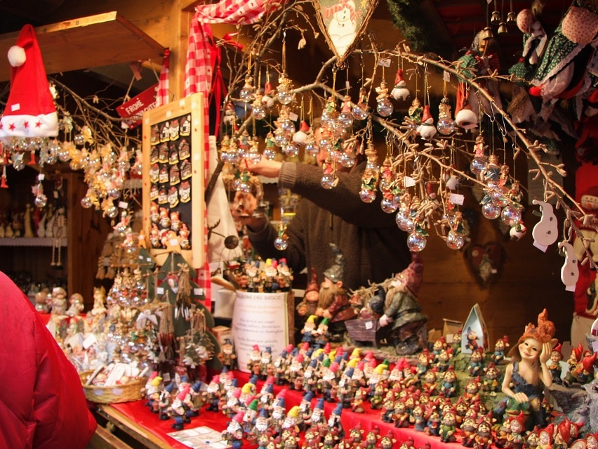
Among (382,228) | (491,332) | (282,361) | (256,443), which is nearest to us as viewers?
(256,443)

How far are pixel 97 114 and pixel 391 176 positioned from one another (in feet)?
10.3

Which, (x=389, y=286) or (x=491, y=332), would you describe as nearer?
(x=389, y=286)

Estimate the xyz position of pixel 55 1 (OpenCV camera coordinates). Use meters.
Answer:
(-1.49, -1.36, 3.62)

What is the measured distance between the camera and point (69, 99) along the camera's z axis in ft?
14.9

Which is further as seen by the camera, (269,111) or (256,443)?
(269,111)

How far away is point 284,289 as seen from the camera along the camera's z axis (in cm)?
274

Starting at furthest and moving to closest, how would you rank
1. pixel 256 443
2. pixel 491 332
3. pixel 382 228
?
pixel 491 332 > pixel 382 228 > pixel 256 443

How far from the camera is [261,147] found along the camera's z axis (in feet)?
14.0

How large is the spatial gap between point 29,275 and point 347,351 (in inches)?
172

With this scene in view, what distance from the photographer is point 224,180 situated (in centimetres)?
297

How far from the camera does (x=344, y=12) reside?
2115 millimetres

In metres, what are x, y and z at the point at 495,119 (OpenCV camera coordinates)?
(0.68, -0.36, 2.07)

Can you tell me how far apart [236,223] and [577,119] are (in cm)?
169

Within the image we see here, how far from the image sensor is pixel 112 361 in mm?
2721

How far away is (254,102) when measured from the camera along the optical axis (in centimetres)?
242

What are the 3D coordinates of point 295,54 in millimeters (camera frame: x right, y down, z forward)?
(-25, -1101, 3859)

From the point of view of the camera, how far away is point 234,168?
294 centimetres

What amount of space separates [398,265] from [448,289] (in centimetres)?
175

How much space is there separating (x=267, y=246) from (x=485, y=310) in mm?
2295

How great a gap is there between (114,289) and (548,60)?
210 cm

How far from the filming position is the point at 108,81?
4.61 metres
